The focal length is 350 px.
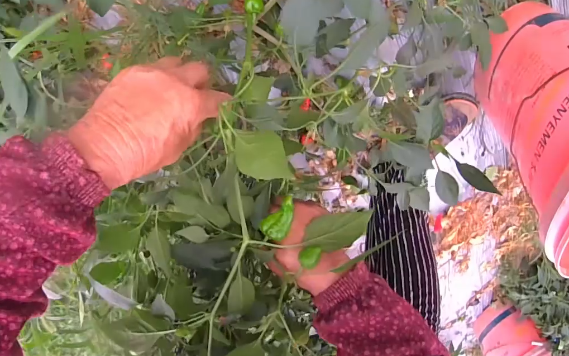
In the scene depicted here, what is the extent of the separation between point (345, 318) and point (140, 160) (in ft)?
0.708

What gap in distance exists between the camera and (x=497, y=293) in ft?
4.058

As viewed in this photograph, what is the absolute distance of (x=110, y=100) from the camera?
8.48 inches

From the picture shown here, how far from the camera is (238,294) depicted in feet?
1.036

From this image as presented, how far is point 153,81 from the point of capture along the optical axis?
22.7cm

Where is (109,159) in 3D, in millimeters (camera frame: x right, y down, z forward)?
(-113, -11, 203)

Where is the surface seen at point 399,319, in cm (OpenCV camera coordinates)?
(10.5, 12.3, 27.4)

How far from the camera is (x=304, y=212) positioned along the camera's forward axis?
1.122ft

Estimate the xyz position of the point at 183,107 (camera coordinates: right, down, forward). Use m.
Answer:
(-0.069, -0.049, 0.227)

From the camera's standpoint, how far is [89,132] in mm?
202

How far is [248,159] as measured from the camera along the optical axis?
0.219 meters

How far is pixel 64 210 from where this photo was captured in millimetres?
179

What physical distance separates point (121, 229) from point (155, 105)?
171 mm

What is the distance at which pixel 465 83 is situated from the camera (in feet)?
1.787
